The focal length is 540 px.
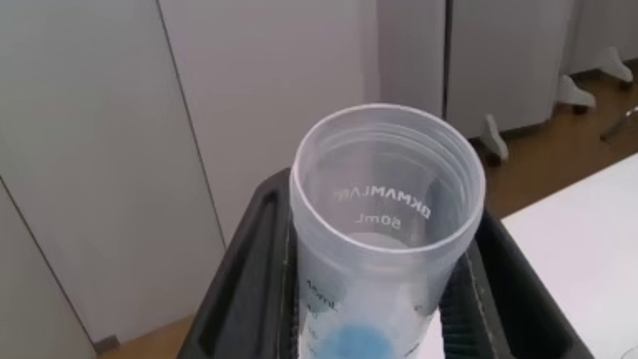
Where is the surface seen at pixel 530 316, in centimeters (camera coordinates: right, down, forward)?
(3.4, 2.2, 8.5)

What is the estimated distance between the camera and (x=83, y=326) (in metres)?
1.341

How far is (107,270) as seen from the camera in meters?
1.271

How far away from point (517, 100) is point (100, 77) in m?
1.372

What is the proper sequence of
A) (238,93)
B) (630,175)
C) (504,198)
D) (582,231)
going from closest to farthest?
1. (582,231)
2. (630,175)
3. (238,93)
4. (504,198)

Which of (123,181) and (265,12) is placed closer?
(265,12)

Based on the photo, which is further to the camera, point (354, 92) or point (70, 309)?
point (70, 309)

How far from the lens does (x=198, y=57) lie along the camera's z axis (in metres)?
1.088

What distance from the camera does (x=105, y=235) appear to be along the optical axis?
1.223m

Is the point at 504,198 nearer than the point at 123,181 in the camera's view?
No

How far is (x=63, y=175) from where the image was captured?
3.670 feet

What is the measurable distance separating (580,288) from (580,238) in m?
0.069

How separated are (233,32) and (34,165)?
488 mm

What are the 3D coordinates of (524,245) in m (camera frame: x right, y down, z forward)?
(0.205, 0.066, 0.538)

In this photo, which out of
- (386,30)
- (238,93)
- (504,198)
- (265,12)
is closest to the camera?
(265,12)

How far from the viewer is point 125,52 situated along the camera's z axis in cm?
105.5

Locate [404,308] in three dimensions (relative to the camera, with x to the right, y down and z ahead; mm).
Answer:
(16, 24, 97)

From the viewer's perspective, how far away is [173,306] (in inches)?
55.69

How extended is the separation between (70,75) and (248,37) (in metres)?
0.349

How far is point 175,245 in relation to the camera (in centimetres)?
131.6

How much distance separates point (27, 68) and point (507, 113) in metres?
1.487

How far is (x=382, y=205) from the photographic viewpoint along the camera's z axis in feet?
0.377

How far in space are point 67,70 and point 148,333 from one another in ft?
2.426
